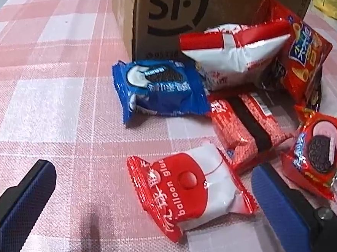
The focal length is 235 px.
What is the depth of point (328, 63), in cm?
37.0
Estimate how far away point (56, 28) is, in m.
0.361
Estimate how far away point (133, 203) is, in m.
0.178
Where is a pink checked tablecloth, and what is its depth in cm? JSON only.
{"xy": [19, 92], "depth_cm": 25.2}
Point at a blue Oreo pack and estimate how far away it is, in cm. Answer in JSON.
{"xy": [160, 89], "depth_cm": 22.9}
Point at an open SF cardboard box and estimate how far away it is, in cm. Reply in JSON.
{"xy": [178, 9], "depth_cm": 23.1}
